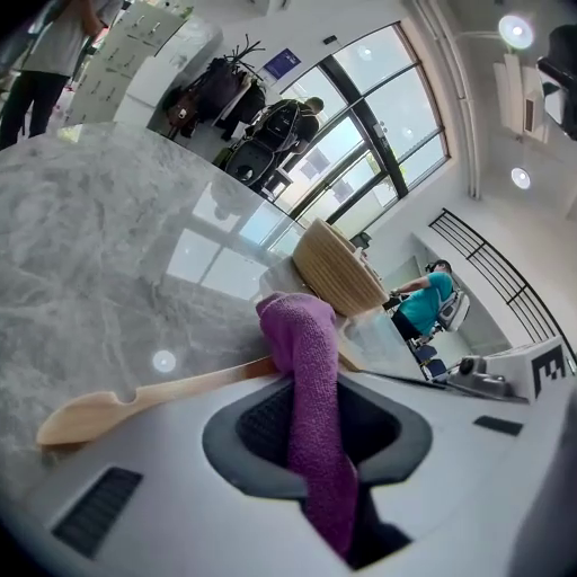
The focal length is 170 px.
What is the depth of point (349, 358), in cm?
22.4
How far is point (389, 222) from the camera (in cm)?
399.1
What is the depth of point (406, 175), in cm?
346.1
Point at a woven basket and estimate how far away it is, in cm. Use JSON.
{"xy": [343, 281], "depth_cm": 27.5}
